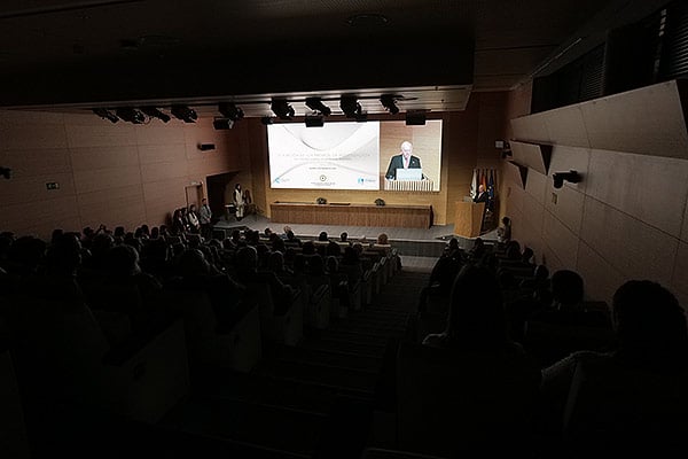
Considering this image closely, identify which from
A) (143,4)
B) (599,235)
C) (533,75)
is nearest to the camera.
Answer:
(143,4)

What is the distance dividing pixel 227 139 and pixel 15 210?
787cm

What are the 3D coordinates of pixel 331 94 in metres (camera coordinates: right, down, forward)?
(-0.17, -1.87, 5.55)

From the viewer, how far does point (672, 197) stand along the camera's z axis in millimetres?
3328

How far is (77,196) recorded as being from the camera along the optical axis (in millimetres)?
9102

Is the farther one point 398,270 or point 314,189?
point 314,189

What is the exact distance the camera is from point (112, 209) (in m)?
10.1

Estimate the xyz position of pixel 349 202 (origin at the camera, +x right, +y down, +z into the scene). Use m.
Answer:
(0.19, -0.97, 14.44)

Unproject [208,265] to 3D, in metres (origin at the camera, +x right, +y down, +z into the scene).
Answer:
(-1.21, 0.32, 3.58)

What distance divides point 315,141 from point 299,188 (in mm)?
1837

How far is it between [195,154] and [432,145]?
7831mm

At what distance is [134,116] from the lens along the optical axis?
7.43 meters

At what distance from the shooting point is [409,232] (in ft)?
42.9

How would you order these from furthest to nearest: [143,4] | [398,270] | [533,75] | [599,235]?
[398,270], [533,75], [599,235], [143,4]

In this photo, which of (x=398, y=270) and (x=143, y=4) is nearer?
(x=143, y=4)

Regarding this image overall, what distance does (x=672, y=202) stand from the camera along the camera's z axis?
131 inches

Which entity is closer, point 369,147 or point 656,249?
point 656,249

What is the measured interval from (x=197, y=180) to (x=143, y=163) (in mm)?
2328

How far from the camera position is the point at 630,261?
13.0ft

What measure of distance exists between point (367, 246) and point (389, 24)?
6.80 m

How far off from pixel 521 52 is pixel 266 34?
3.45 m

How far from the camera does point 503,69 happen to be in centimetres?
684

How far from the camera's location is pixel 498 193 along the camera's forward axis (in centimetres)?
1290
